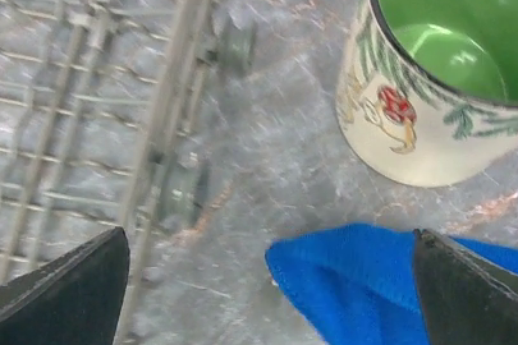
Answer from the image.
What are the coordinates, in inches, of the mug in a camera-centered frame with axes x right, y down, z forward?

4.4, -3.5, 9.7

